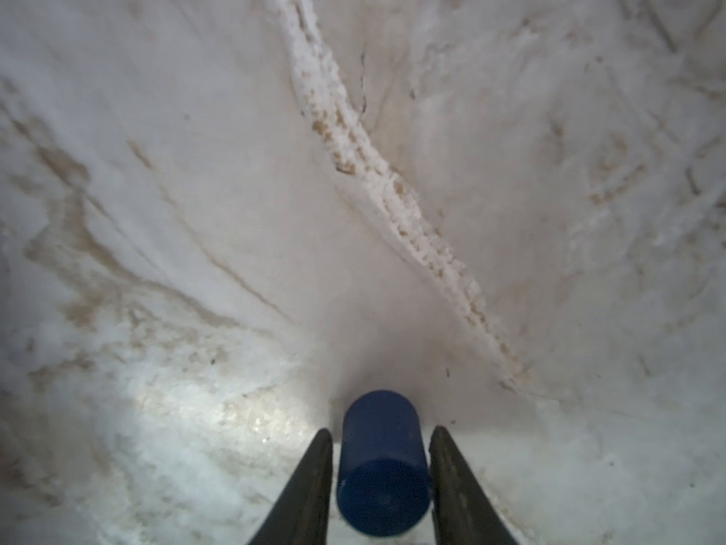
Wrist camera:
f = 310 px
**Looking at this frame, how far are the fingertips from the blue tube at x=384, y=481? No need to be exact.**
The blue tube at x=384, y=481 is 2 cm away.

